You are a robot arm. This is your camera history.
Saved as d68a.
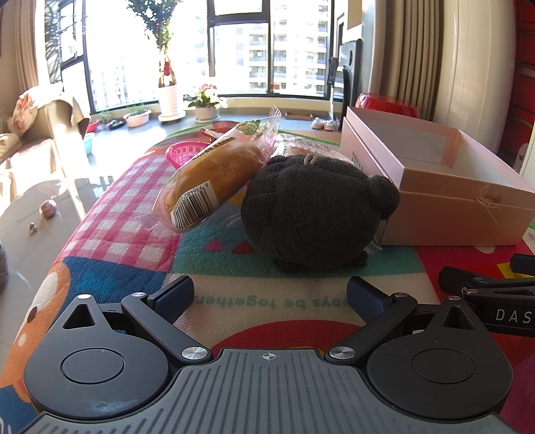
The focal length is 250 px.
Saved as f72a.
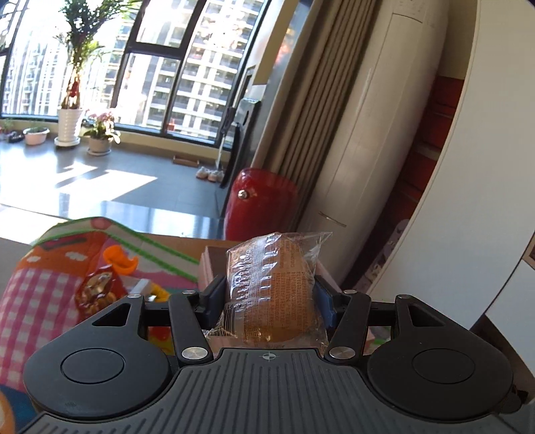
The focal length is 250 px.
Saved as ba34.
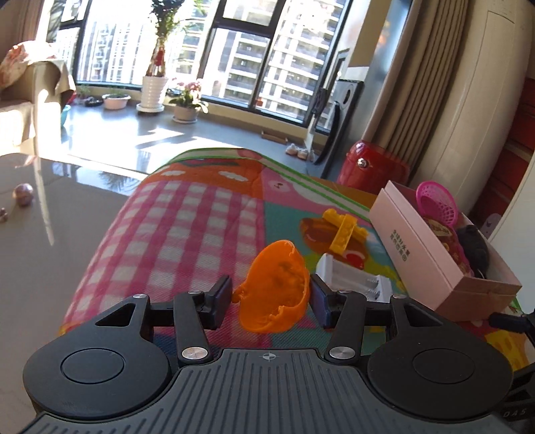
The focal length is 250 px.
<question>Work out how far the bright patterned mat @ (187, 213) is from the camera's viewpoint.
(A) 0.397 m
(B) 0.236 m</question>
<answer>(B)</answer>
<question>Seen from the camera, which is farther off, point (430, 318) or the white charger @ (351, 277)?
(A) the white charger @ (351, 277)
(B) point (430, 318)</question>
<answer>(A)</answer>
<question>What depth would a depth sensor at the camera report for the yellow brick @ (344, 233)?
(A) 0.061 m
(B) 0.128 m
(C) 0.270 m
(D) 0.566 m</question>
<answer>(C)</answer>
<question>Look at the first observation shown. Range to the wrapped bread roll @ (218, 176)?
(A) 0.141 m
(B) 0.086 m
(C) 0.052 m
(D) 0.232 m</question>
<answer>(A)</answer>
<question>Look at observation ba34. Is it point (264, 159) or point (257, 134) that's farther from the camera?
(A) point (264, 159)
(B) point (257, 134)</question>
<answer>(B)</answer>
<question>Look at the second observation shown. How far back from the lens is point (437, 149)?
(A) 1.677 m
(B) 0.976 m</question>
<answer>(B)</answer>
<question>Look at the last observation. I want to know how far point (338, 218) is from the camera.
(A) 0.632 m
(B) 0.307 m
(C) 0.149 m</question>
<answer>(B)</answer>
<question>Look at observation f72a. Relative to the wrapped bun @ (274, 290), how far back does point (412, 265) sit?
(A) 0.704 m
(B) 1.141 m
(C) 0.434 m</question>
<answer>(A)</answer>
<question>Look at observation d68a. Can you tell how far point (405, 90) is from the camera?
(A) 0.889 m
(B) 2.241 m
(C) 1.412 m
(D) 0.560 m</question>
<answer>(A)</answer>
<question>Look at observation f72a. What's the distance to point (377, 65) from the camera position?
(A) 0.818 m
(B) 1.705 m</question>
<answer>(A)</answer>
